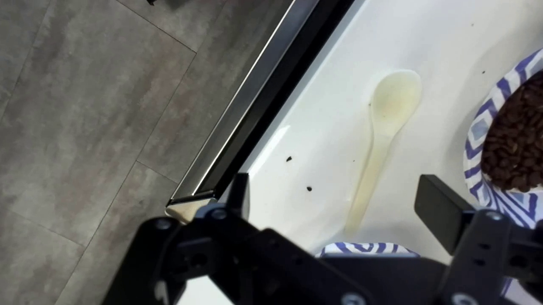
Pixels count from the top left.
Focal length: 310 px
Less than 11 centimeters between the lens and the counter near (445, 51)? Return JSON.
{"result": false}

Camera distance of point (191, 152) in cm? Return JSON.
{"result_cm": 117}

How far away from the viewer does point (141, 193) sit in cm? Return JSON.
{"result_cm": 123}

Estimate the true distance between the bean-filled bowl near (474, 148) and point (216, 70). [cm] Return JSON.
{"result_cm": 96}

What's the depth to the pale spoon near (380, 141) in cm? Return JSON.
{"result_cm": 25}

Which of these two is further from the camera: point (78, 195), point (382, 15)? Return JSON.
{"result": "point (78, 195)"}

Where along the depth axis is the bean-filled bowl near (474, 148), counting from the camera in cm? Return JSON.
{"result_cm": 22}

